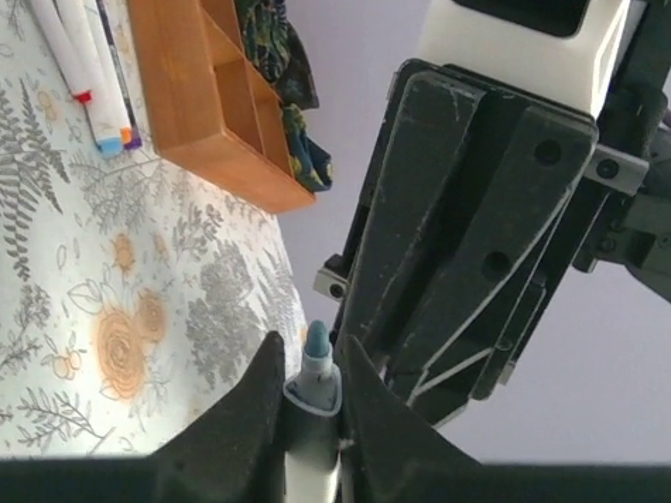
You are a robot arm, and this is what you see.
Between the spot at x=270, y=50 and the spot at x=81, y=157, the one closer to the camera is the spot at x=81, y=157.
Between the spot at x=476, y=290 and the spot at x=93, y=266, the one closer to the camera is the spot at x=476, y=290.
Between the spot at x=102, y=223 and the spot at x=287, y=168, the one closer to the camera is the spot at x=102, y=223.
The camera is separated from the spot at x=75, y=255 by twenty-seven centimetres.
